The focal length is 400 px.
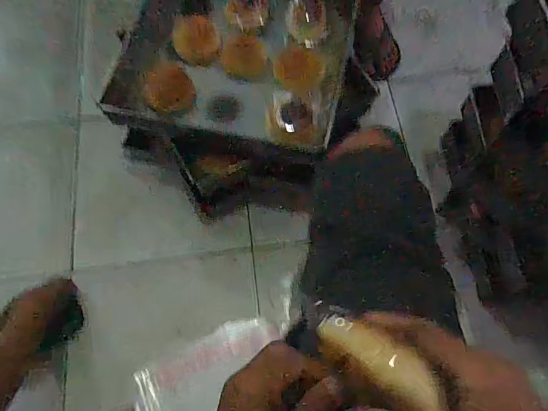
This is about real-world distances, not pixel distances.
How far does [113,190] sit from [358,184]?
0.533m

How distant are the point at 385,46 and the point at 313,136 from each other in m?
0.447

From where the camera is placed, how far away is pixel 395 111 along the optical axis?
1.069 metres

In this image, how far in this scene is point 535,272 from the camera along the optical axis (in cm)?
62.3

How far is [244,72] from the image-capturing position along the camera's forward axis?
863 mm

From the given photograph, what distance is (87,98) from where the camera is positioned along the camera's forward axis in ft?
2.726

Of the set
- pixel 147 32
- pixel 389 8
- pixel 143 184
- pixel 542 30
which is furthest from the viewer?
pixel 389 8

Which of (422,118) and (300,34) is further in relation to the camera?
(422,118)

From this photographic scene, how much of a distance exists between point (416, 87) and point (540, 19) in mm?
535

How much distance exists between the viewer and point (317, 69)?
84.2 centimetres

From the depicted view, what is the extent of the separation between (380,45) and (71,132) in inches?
31.17

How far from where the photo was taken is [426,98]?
1.050 m

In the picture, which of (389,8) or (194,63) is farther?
(389,8)

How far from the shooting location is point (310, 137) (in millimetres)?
797

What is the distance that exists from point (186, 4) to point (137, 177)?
0.390 metres

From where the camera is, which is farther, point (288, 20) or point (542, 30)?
point (288, 20)

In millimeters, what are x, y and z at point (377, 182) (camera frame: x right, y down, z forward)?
(206, -46, 794)

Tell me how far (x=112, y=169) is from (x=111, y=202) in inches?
2.89

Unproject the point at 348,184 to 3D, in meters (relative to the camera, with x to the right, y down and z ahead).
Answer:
(0.148, -0.042, 0.801)

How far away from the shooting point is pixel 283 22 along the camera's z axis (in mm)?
861

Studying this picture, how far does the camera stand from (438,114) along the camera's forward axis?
3.427ft

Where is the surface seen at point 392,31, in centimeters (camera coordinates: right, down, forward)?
(31.2, -45.8, 105.0)

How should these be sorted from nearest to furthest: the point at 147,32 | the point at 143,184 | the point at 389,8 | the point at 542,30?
the point at 542,30
the point at 147,32
the point at 143,184
the point at 389,8
